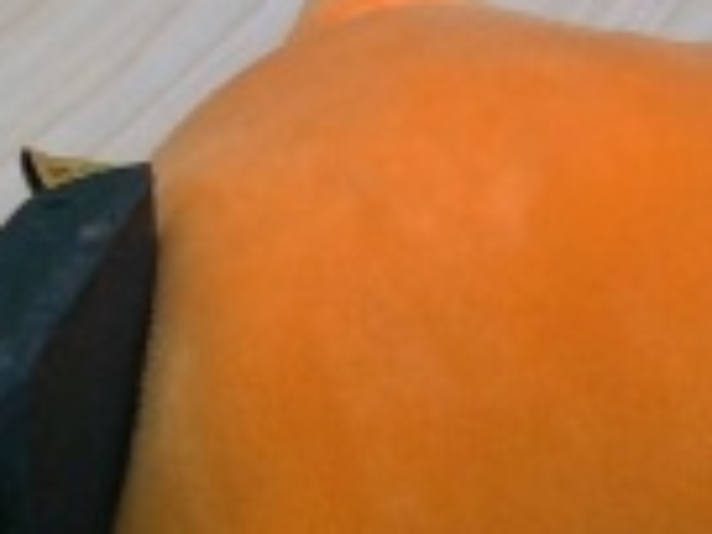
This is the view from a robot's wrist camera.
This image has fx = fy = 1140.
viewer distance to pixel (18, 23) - 11 in
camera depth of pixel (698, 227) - 4 in
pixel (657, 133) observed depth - 4 in
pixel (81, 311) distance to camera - 3 in
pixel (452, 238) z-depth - 3 in
